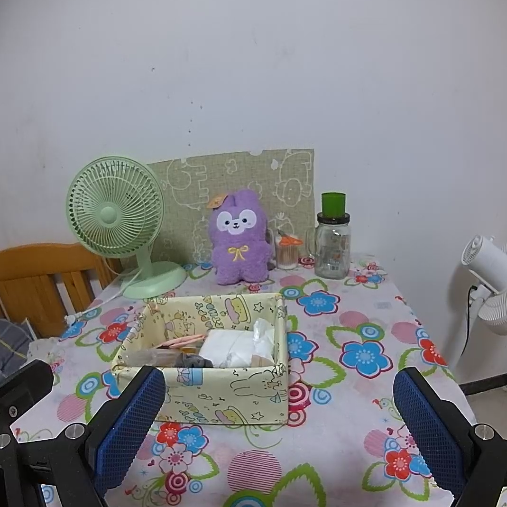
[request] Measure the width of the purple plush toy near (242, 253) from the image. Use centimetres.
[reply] The purple plush toy near (242, 253): about 12 centimetres.
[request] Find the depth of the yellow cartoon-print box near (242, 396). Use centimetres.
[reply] 29 centimetres or so.
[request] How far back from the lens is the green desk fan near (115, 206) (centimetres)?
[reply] I'd say 47 centimetres.
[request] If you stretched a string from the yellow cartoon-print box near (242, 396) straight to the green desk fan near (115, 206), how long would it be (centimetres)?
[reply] Around 42 centimetres.
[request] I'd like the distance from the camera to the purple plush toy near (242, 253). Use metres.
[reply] Approximately 0.62 metres.
